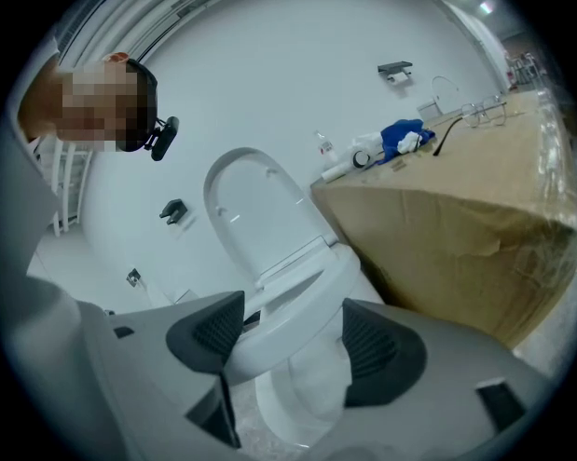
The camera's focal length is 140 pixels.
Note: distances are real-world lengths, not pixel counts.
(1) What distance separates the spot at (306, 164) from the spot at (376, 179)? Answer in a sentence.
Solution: My estimate is 23.5 inches.
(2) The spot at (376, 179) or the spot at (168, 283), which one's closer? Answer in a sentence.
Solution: The spot at (376, 179) sits closer.
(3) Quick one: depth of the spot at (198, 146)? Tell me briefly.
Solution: 26.8 inches from the camera.
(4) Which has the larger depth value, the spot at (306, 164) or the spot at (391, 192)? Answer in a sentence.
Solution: The spot at (306, 164) sits farther back.
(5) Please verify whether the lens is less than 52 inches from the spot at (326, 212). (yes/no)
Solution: yes
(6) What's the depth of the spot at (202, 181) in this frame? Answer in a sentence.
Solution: I'd estimate 29.4 inches.
